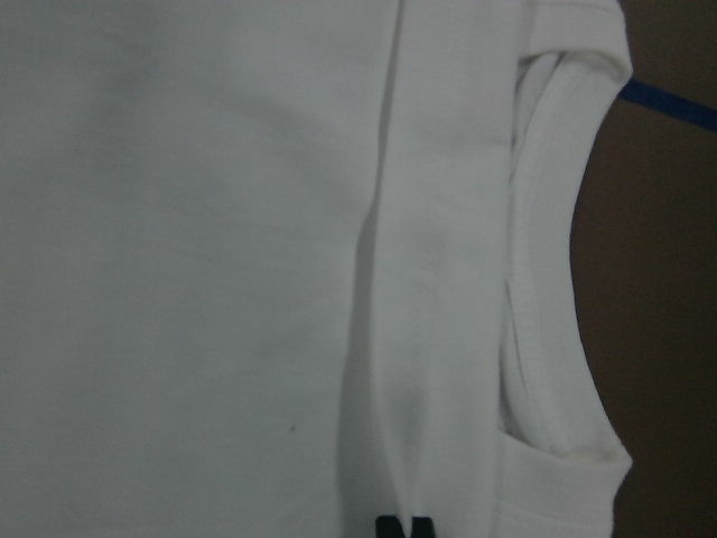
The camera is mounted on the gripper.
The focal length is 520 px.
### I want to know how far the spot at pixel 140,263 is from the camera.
Maybe 14.5 cm.

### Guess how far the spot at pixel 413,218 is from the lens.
17.1 cm.

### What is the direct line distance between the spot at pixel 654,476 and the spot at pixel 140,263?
Somewhere around 19.3 cm.

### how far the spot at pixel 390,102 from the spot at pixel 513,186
I get 5.2 cm.

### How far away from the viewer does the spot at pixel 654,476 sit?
19.1 cm or so.

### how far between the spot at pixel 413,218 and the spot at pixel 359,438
Around 7.3 cm, point to point.

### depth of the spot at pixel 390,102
17.3 cm from the camera.

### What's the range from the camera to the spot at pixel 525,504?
The depth is 17.3 cm.

